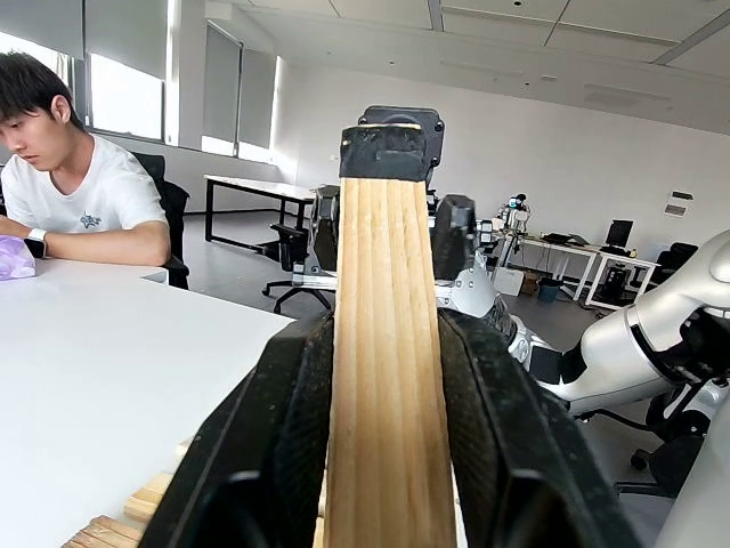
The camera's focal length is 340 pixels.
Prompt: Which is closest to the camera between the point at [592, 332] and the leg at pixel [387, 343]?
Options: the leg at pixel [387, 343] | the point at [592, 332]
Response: the leg at pixel [387, 343]

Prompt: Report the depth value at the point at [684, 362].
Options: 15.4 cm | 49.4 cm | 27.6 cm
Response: 27.6 cm

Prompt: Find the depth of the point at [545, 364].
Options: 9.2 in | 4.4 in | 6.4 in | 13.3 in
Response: 13.3 in

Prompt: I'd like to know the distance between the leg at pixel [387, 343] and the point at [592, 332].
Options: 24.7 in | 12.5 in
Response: 12.5 in

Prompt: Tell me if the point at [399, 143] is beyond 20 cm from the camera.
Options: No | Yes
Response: No

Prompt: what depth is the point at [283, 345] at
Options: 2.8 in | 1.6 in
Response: 2.8 in

